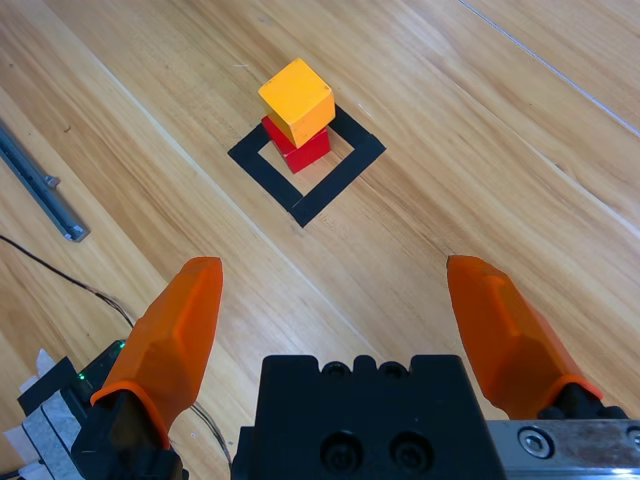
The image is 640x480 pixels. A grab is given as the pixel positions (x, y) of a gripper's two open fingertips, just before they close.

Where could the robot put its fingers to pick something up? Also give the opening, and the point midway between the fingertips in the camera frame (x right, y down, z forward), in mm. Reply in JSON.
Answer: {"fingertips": [[266, 137], [334, 90]], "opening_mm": 65, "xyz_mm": [-15, -105, 306]}

